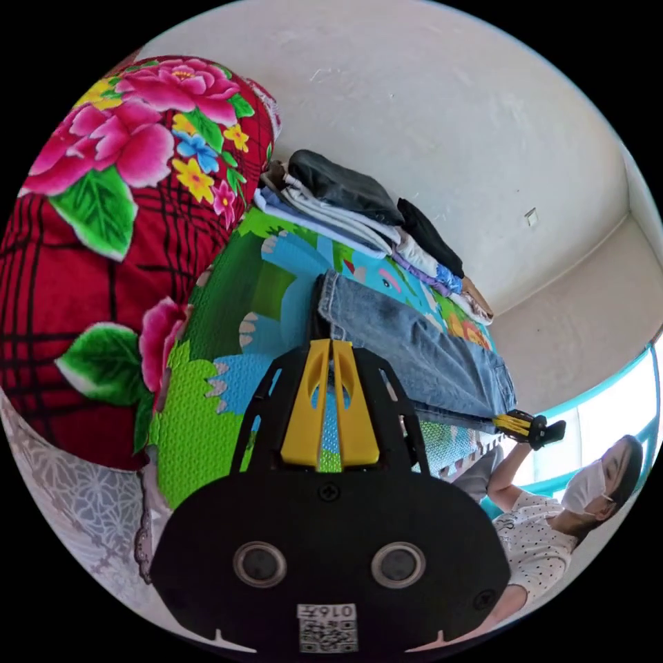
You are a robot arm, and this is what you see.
Please report the distance between the lens and pixel 306,242. (Unit: centimetres)
That's 47.2 cm.

How much farther off is pixel 298,277 than pixel 234,353? (Unit: centimetres)
It's 14.9 cm deeper.

How far apart are pixel 298,277 and pixel 478,268 in real space, point to point? (Unit: centimetres)
The distance is about 159.2 cm.

What's the distance between pixel 306,242 and pixel 288,188? (Unit: centimetres)
Around 15.1 cm, point to point.

Verify: pixel 478,268 has smaller depth from the camera than pixel 163,365. True or false?
False.

